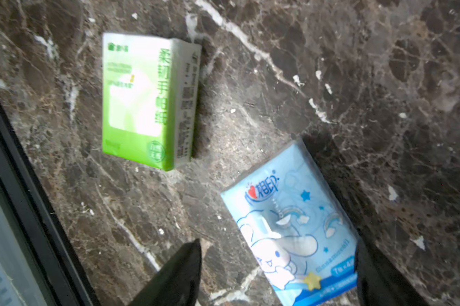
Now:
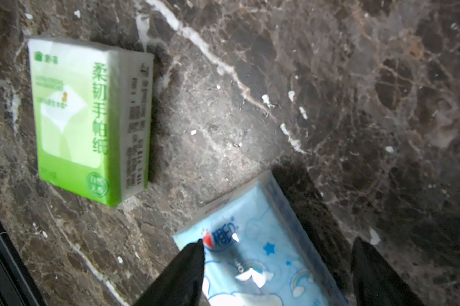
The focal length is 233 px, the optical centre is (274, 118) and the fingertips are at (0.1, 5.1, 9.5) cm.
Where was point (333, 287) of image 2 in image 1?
[358, 235]
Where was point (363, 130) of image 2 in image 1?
[380, 100]
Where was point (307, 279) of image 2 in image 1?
[337, 222]
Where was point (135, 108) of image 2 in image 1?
[187, 89]
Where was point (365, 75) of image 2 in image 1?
[380, 54]
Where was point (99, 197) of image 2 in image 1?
[157, 162]
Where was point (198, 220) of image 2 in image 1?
[242, 177]
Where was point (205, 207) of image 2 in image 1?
[244, 173]
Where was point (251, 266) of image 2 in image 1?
[290, 212]
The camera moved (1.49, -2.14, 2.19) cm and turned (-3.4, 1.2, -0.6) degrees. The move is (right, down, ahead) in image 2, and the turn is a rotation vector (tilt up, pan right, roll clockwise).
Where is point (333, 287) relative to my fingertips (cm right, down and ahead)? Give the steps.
In image 1: (358, 235)
Lens distortion: small
Without the rotation = (358, 235) rotated by (3.4, -1.2, 0.6) degrees = (349, 218)
Shift in y = 218 − 287 = -69 px
Pixels from centre = 218 − 118 = 100 px
Depth = (focal length × move down − pixels from centre × move ahead) ÷ shift = (233 × (-2.14) − 100 × 2.19) ÷ (-69) = (-498.62 − 219) ÷ (-69) = -717.62 ÷ (-69) = 10.4 cm
Right of the camera ≈ 2.6 cm
Down from the camera ≈ 7.1 cm
Offset = (right, down, depth) − fingertips = (2.6, 7.1, 10.4) − (0.1, 5.1, 9.5) = (2.5, 2.0, 0.9) cm
Between the fingers? no
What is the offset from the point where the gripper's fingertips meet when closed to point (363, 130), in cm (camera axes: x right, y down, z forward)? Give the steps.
In image 1: (380, 100)
Lens distortion: small
Without the rotation = (380, 100) rotated by (3.4, -1.2, 0.6) degrees = (375, 87)
Shift in y = 87 − 130 = -43 px
Pixels from centre = 87 − 118 = -31 px
Depth = (focal length × move down − pixels from centre × move ahead) ÷ shift = (233 × (-2.14) − (-31) × 2.19) ÷ (-43) = (-498.62 − (-67.89)) ÷ (-43) = -430.73 ÷ (-43) = 10.0 cm
Right of the camera = (x − centre x) × depth ÷ focal length = (363 − 274) × 10.0 ÷ 233 = 3.8 cm
Down from the camera = (y − centre y) × depth ÷ focal length = (130 − 118) × 10.0 ÷ 233 = 0.5 cm
Offset = (right, down, depth) − fingertips = (3.8, 0.5, 10.0) − (0.1, 5.1, 9.5) = (3.7, -4.6, 0.5) cm
Between the fingers? no
